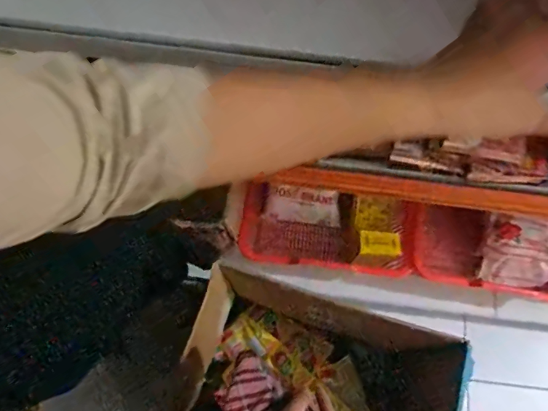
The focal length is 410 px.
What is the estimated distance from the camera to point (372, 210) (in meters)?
0.77

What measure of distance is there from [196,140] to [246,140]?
0.111ft

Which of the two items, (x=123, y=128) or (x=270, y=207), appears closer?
(x=123, y=128)

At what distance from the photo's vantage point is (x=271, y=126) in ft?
0.91

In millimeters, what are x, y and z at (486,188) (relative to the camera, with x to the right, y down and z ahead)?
(270, -21, 518)

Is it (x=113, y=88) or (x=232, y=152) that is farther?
(x=232, y=152)

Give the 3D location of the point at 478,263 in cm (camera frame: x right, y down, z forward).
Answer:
(37.3, 10.5, 74.6)

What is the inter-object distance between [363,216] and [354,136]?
1.685 ft

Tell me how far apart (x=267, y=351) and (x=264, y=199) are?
0.28 m

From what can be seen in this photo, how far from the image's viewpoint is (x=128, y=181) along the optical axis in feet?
0.86

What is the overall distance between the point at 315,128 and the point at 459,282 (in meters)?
0.55

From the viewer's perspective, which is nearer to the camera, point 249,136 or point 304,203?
point 249,136

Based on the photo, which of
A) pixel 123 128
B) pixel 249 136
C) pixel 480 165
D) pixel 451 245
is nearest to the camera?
pixel 123 128

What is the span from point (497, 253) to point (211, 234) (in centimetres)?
50.8

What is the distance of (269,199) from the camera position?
791 mm

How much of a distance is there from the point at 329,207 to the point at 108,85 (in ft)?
1.92

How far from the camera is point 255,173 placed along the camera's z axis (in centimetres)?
29.1

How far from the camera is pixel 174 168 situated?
0.27 m

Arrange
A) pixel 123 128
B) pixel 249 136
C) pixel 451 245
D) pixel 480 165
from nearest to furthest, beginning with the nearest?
1. pixel 123 128
2. pixel 249 136
3. pixel 480 165
4. pixel 451 245

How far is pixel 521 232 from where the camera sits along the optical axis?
69.2 cm

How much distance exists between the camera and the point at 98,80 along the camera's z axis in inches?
9.70

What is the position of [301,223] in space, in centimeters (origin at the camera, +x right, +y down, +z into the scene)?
(5.4, 3.6, 82.1)

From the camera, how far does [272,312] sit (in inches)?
29.89
